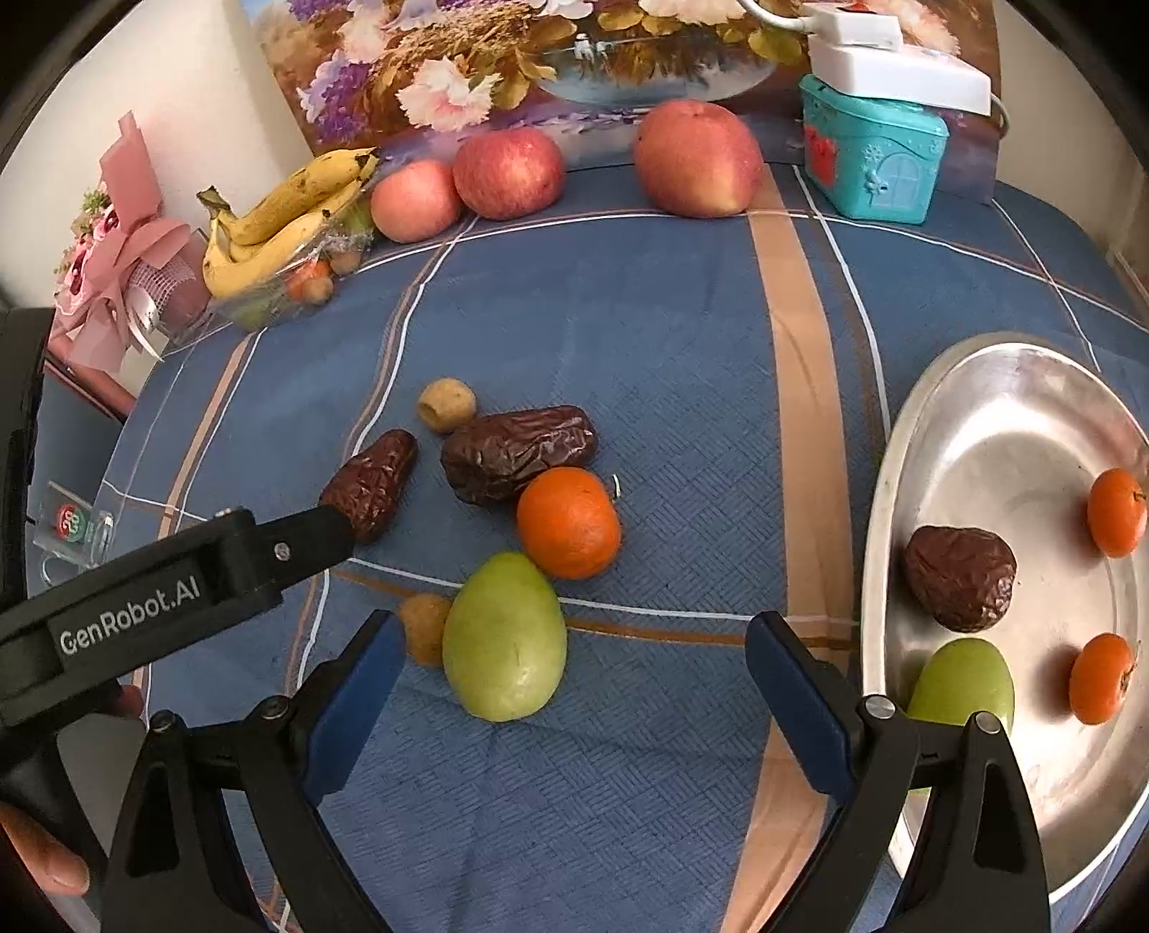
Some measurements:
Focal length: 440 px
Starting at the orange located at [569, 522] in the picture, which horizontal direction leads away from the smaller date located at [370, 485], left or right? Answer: right
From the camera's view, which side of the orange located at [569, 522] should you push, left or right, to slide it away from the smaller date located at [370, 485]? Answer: left
